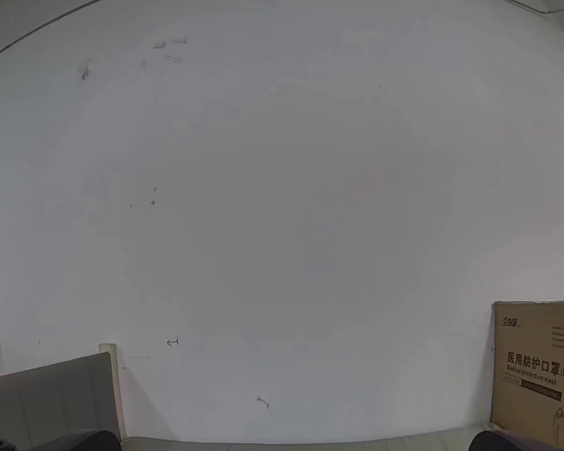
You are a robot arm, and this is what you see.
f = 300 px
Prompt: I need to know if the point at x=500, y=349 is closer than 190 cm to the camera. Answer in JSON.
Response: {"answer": true}

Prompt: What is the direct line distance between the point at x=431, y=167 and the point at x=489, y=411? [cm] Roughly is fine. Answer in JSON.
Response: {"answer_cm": 103}

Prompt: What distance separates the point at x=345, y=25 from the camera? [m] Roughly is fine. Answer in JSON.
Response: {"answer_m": 1.37}

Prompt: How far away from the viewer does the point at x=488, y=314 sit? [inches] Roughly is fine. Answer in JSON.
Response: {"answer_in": 39}

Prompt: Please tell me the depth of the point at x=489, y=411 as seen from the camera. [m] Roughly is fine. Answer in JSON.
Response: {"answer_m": 0.87}

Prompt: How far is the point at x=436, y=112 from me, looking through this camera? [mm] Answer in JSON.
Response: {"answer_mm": 1209}

